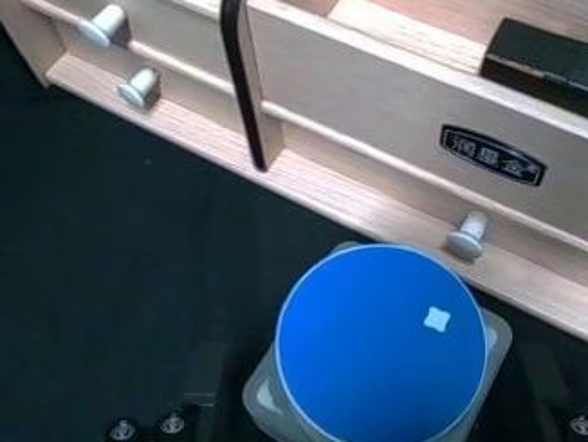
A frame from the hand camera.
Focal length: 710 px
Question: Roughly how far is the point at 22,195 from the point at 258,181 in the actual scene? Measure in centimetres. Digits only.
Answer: 9.0

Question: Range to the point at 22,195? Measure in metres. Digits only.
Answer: 0.277

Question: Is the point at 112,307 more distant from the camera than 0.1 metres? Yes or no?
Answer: yes

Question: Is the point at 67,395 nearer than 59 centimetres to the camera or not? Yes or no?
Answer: yes

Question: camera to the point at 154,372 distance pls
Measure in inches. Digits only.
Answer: 9.5

